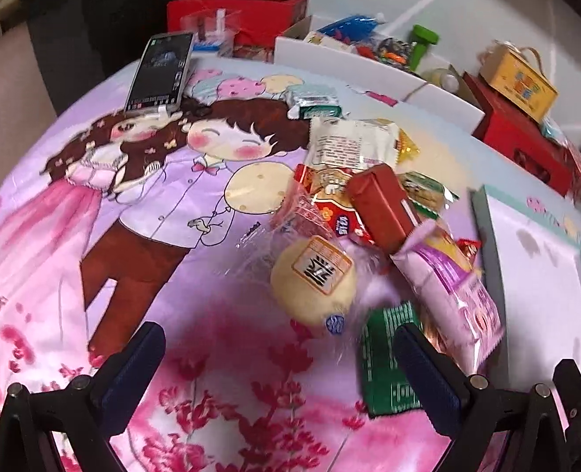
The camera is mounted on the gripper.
**Question:** Relative to the camera, is the surface at (225,288) nearer than the small green-and-white packet at (313,104)?
**Answer:** Yes

**Question:** What depth does the camera see the surface at (60,256) at? (in mm) Reply in plain English.
**Answer:** It's roughly 168 millimeters from the lens.

**Question:** Point to a green packet, then give the depth in mm.
**Answer:** (384,368), 147 millimeters

**Question:** Point to the phone.
**Answer:** (159,71)

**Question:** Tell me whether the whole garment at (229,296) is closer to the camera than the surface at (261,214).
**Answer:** No whole garment in view, so I can't say.

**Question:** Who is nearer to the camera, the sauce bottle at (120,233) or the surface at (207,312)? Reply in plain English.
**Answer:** I'd need a view that shows the sauce bottle, and this one doesn't.

**Question:** How far is the surface at (269,283) from where the picture was taken? (in mm) Reply in plain English.
**Answer:** I'd say 186 millimeters.

